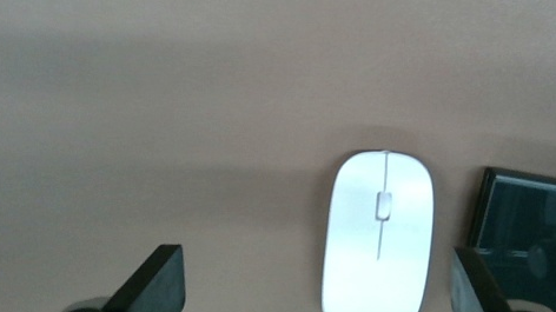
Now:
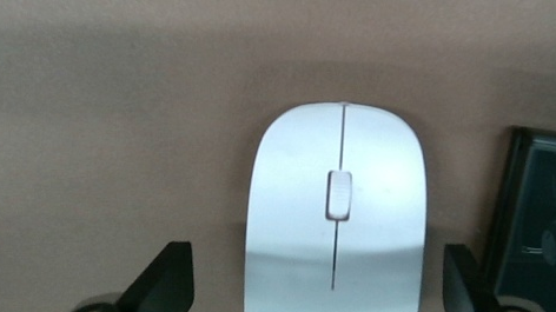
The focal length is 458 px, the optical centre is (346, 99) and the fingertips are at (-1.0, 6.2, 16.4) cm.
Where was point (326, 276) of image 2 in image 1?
[375, 252]
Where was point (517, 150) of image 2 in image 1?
[487, 181]
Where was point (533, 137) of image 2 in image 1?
[496, 174]
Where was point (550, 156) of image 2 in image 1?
[505, 186]
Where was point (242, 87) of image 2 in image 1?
[324, 140]
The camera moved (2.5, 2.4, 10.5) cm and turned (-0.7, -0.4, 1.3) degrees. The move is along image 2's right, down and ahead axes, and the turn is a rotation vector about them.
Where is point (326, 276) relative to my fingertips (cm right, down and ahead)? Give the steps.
Match in image 1: (375, 252)
Lens distortion: small
With the camera's turn undone = (375, 252) rotated by (0.7, 0.4, -1.3) degrees = (381, 245)
Shift in x = 381 - 326 = 55 px
Pixels from centre = 381 - 346 = 35 px
Depth = (focal length * move right - pixels from centre * move ahead) / shift = (458 * 2.5 - 35 * 10.5) / 55 = (1145 - 367.5) / 55 = 777.5 / 55 = 14.1 cm
Right of the camera = (x - centre x) * depth / focal length = (326 - 346) * 14.1 / 458 = -0.6 cm
Down from the camera = (y - centre y) * depth / focal length = (276 - 99) * 14.1 / 458 = 5.4 cm
Offset = (right, down, depth) - fingertips = (-0.6, 5.4, 14.1) - (-1.0, 6.2, 16.4) = (0.4, -0.8, -2.3) cm
Between the fingers? yes
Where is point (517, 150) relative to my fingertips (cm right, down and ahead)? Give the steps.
Match in image 1: (487, 181)
Lens distortion: small
With the camera's turn undone = (487, 181) rotated by (0.7, 0.4, -1.3) degrees = (492, 172)
Shift in x = 492 - 517 = -25 px
Pixels from centre = 492 - 346 = 146 px
Depth = (focal length * move right - pixels from centre * move ahead) / shift = (458 * 2.5 - 146 * 10.5) / (-25) = (1145 - 1533) / (-25) = -388 / (-25) = 15.5 cm
Right of the camera = (x - centre x) * depth / focal length = (517 - 346) * 15.5 / 458 = 5.8 cm
Down from the camera = (y - centre y) * depth / focal length = (150 - 99) * 15.5 / 458 = 1.7 cm
Offset = (right, down, depth) - fingertips = (5.8, 1.7, 15.5) - (-1.0, 6.2, 16.4) = (6.8, -4.5, -0.9) cm
Between the fingers? no
